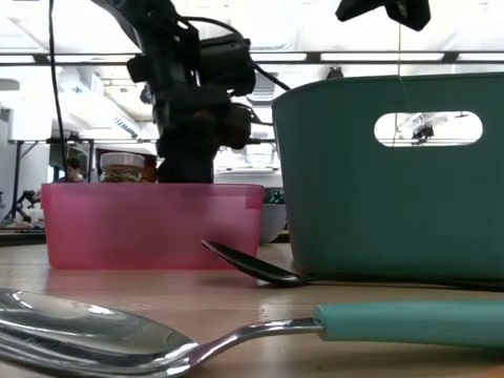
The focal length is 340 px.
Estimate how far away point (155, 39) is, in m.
0.410
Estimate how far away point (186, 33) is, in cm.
40.2
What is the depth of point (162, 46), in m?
0.429
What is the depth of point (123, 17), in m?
0.404
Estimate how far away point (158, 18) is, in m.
0.400
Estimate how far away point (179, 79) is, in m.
0.400
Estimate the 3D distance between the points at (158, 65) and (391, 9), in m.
0.328
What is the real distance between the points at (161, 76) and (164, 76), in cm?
0.4
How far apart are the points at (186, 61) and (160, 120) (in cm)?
9.0
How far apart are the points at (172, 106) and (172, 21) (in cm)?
15.7
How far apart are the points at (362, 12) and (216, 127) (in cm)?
22.3
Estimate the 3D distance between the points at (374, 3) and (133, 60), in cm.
29.5
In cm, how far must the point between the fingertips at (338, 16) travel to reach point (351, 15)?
1.5
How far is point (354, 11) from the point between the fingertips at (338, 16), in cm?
1.9
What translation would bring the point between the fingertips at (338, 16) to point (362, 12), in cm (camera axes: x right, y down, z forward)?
2.8, -0.3, -0.5
